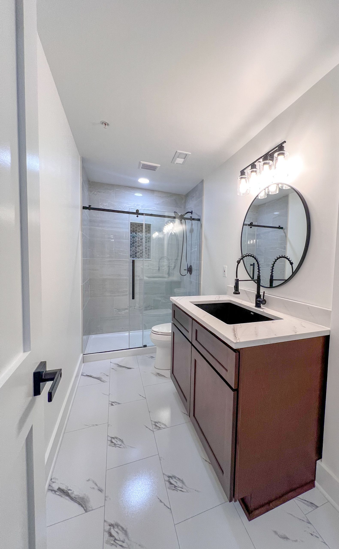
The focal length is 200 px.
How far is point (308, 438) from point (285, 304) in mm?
749

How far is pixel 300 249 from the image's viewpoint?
1296 millimetres

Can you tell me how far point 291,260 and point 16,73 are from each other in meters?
1.54

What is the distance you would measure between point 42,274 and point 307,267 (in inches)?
61.4

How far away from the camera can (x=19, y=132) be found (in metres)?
0.45

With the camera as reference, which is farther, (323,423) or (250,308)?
(250,308)

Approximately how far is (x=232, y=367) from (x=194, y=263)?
6.62ft

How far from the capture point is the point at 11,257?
0.43m

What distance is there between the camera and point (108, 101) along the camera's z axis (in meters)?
1.39

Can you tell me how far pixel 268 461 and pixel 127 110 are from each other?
2.32 metres

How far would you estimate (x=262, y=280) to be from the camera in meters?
1.62

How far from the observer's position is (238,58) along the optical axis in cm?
107

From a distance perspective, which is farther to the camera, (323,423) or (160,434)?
(160,434)

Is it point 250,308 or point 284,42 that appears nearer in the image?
point 284,42

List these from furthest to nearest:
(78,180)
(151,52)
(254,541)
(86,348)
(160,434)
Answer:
(86,348), (78,180), (160,434), (151,52), (254,541)

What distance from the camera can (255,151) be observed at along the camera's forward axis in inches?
66.6

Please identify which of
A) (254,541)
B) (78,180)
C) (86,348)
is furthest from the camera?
(86,348)

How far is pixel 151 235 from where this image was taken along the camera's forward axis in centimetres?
264

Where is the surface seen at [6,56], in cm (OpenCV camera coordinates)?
(-33, -44, 41)

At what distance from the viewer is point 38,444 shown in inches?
22.5

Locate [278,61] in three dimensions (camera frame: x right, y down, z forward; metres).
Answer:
(0.59, -1.15, 1.07)

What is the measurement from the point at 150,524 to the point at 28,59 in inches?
70.4

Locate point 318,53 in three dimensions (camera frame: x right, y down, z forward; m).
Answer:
(0.77, -1.15, 1.03)
